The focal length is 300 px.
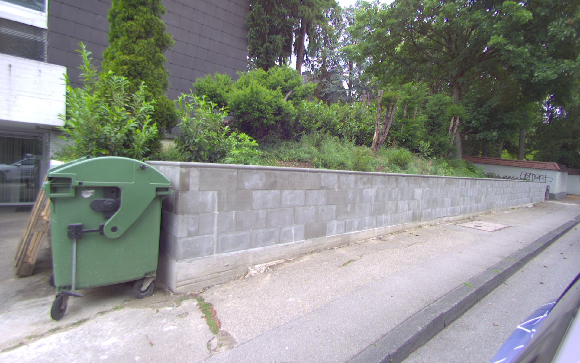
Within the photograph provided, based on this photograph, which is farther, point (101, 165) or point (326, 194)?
point (326, 194)

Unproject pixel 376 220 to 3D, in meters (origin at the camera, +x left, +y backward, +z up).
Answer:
(-1.78, -5.88, -0.79)

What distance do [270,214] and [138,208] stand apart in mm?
1725

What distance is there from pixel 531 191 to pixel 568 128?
897 centimetres

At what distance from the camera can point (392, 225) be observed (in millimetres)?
6282

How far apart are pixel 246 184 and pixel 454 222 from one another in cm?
649

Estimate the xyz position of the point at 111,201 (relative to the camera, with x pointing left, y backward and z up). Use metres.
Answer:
(1.63, -2.80, -0.21)

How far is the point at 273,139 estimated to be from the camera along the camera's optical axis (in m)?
7.97

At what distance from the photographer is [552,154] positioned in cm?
1958

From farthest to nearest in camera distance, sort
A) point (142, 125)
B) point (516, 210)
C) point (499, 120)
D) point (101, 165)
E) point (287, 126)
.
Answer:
point (499, 120), point (516, 210), point (287, 126), point (142, 125), point (101, 165)

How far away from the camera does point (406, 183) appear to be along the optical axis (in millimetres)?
6575

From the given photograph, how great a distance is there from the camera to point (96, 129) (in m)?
3.99

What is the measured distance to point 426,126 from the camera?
11.8 meters

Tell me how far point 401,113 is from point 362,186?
309 inches

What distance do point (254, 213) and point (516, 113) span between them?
17.8 m

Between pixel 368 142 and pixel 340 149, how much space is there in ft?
10.4

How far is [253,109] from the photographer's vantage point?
6209 mm

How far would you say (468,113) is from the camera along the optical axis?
17.1 metres

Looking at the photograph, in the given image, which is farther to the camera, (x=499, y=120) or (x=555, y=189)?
(x=555, y=189)

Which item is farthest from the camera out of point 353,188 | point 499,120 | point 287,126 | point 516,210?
point 499,120

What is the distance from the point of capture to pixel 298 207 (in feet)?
14.7

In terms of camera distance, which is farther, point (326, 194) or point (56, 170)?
point (326, 194)

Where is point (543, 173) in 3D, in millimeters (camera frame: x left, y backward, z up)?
(-16420, -19096, 305)
